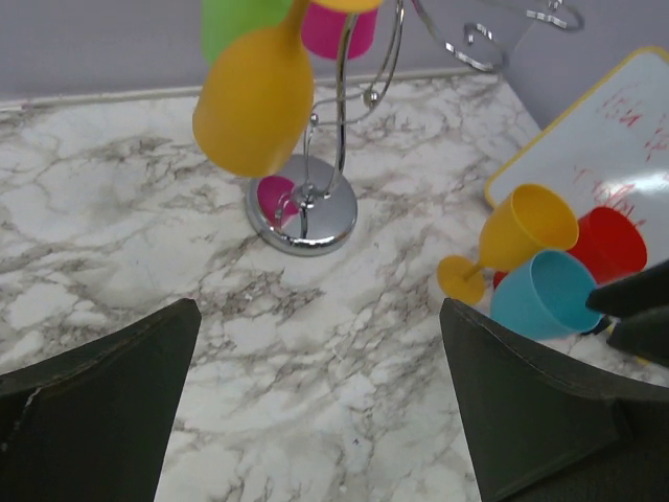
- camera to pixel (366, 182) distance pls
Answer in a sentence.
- Pixel (366, 182) sits about 23.5 in away.
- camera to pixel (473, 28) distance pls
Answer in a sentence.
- Pixel (473, 28) sits about 28.1 in away.
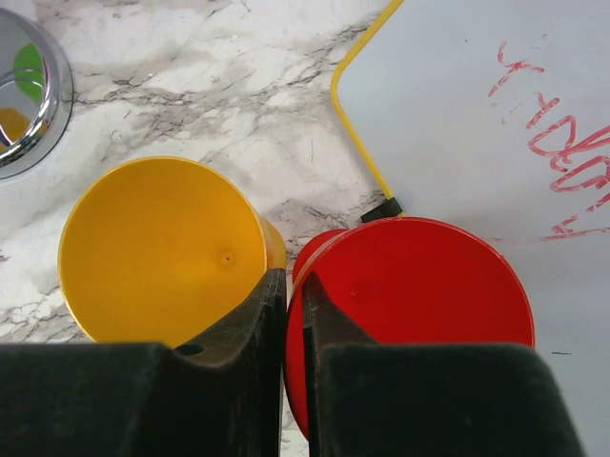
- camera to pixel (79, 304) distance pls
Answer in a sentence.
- Pixel (79, 304) sits about 5.8 in away.
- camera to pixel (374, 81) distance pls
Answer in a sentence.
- Pixel (374, 81) sits about 10.3 in away.
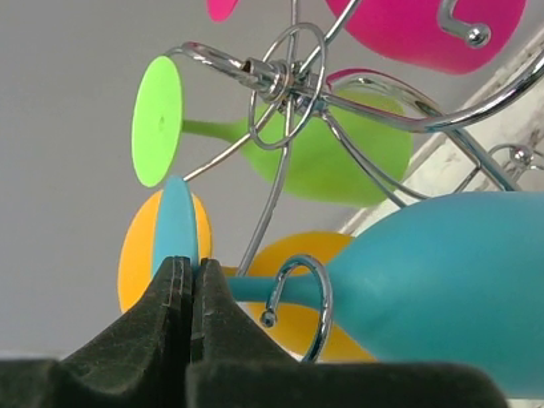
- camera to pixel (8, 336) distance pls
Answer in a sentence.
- Pixel (8, 336) sits about 26.3 in away.
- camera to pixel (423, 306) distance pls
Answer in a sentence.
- Pixel (423, 306) sits about 7.0 in away.
